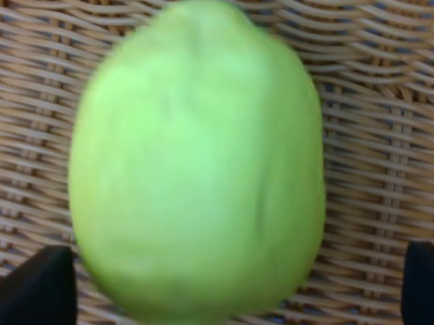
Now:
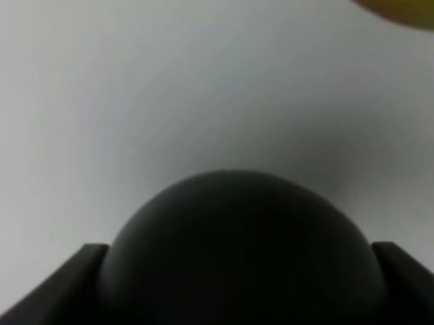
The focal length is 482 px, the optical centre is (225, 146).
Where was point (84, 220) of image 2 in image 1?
out of view
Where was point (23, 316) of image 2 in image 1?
on the gripper
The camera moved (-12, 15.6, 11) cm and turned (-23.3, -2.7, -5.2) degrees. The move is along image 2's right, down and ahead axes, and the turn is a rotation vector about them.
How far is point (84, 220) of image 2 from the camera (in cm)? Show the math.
In image 1: out of view, so can't triangulate
Depth ≈ 14.5 cm
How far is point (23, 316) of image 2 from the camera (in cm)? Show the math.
In image 1: it moves with the camera, so can't triangulate
Depth ≈ 8.2 cm
